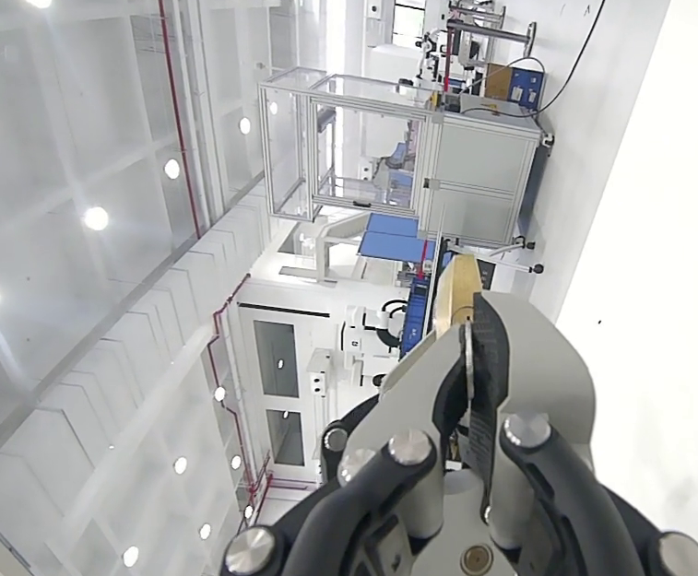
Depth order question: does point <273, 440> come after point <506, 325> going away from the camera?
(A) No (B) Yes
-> B
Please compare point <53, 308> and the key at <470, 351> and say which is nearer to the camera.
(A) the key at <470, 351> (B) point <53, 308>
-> A
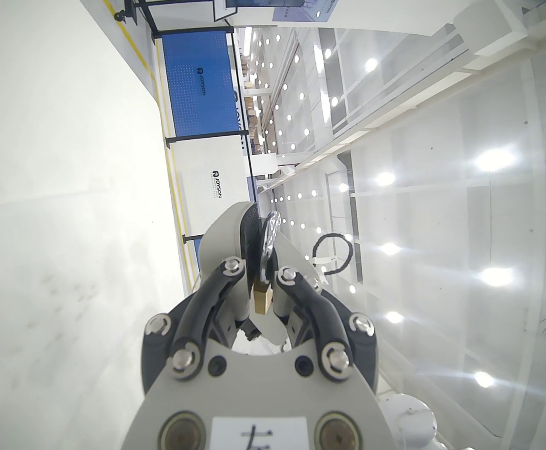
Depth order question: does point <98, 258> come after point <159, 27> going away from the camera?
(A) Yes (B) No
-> B
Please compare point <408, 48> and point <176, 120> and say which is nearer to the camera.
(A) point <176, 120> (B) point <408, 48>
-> A
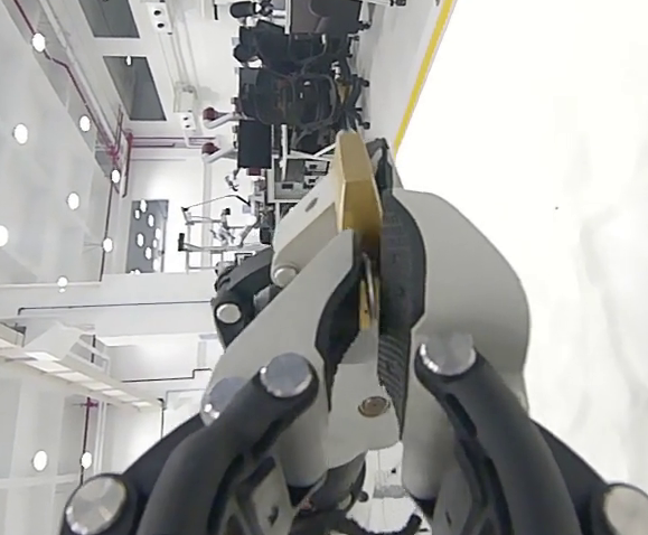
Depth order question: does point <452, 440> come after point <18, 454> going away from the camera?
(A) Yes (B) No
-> B
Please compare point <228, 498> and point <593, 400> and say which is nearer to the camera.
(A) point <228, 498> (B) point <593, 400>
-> A
